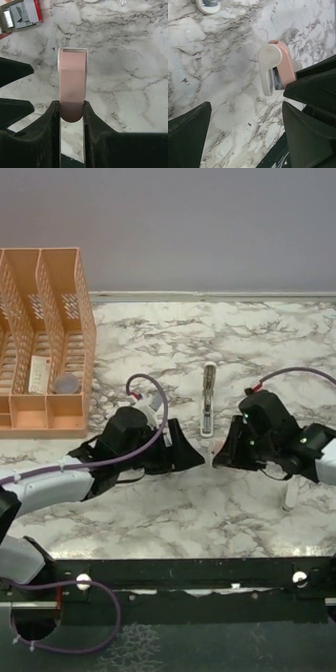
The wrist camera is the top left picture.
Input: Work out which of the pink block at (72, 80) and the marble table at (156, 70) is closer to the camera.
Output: The pink block.
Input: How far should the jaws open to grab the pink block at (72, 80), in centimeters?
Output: 2.3 centimeters.
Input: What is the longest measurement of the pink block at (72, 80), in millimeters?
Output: 67 millimeters.
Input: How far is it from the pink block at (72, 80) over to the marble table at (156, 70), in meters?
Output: 0.111 meters.
